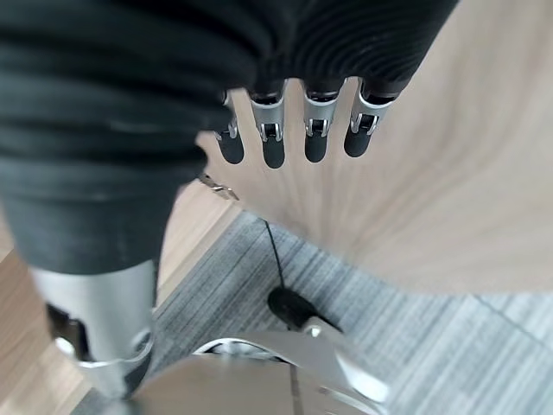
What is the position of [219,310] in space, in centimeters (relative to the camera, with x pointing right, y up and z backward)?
(-10.2, -21.2, -63.3)

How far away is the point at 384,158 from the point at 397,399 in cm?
59.1

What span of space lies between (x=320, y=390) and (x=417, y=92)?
20.5 centimetres

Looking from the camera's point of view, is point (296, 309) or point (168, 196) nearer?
point (168, 196)

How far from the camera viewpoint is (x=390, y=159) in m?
0.184

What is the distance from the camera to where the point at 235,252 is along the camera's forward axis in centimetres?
65.9

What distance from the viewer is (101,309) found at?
0.224ft

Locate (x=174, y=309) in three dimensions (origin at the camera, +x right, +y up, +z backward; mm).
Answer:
(-210, -213, -643)

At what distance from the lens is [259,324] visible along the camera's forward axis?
61.8cm

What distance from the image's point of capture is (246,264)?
0.650m

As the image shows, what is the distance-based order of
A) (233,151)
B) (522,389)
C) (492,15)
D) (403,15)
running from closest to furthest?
1. (403,15)
2. (492,15)
3. (233,151)
4. (522,389)

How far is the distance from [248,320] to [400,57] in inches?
24.23

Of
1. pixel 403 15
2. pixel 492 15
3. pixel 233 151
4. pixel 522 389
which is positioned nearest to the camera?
pixel 403 15

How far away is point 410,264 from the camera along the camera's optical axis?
382mm

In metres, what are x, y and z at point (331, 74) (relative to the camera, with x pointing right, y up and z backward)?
(0.021, 0.046, -0.085)

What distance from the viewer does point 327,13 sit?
6.2 centimetres

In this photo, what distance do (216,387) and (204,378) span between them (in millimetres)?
12

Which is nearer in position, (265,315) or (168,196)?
(168,196)

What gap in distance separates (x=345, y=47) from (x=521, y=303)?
0.761 m

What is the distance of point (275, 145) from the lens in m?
0.169

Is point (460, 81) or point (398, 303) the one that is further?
point (398, 303)

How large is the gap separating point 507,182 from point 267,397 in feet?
0.625

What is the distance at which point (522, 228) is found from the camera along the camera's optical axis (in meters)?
0.173
